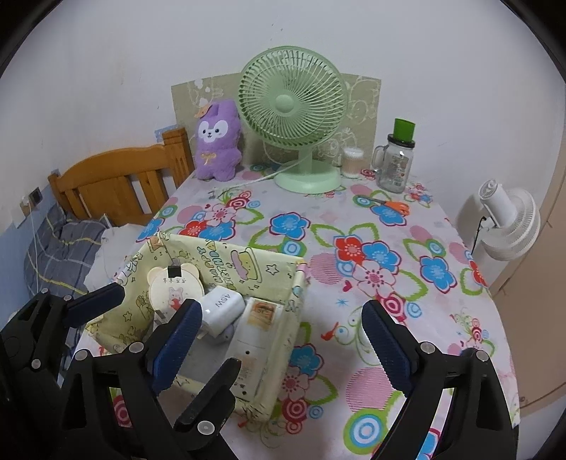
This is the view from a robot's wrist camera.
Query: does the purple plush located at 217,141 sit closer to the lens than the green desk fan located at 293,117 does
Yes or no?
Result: No.
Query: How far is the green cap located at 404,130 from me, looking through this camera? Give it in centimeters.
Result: Depth: 39.4 centimeters.
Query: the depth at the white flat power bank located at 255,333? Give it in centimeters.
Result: Approximately 22.4 centimeters.
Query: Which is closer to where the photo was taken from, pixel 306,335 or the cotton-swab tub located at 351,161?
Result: Pixel 306,335 is the nearer one.
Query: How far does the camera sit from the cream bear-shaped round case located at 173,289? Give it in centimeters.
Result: Roughly 24.4 centimeters from the viewpoint.
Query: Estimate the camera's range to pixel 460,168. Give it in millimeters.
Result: I'd estimate 533 millimeters.
